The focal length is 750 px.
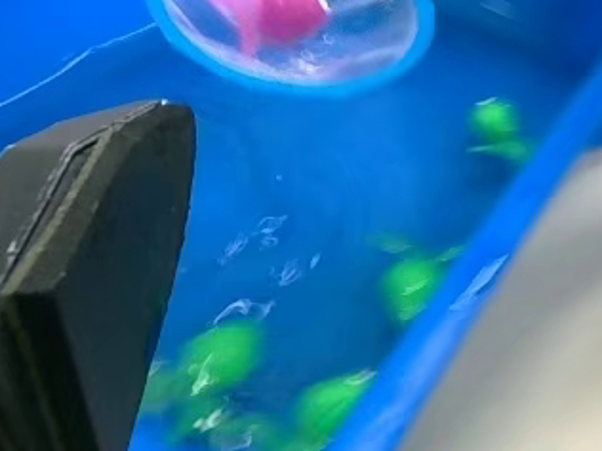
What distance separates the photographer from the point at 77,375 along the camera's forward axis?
65 mm

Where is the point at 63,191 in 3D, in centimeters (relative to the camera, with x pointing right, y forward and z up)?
(-2.1, 6.8, 0.3)

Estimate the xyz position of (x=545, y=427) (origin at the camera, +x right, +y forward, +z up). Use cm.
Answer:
(7.2, 21.7, -6.0)

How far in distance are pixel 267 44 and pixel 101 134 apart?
0.498 feet

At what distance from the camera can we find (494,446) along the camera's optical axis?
211mm

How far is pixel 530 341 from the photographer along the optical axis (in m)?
0.234

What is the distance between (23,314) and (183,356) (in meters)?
0.153

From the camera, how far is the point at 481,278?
0.163 metres

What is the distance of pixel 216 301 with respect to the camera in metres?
0.226

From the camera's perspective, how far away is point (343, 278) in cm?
23.1

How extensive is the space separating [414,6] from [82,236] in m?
0.195

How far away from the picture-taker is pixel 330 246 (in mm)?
239

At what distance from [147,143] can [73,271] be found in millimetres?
22

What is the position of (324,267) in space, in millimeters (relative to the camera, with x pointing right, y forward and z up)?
(8, 234, -13)

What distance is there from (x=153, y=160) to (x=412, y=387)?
0.264 ft

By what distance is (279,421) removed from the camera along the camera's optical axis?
201mm

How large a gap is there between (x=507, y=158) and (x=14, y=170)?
0.736 feet

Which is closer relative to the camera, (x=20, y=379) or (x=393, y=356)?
(x=20, y=379)

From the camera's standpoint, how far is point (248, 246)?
0.238m
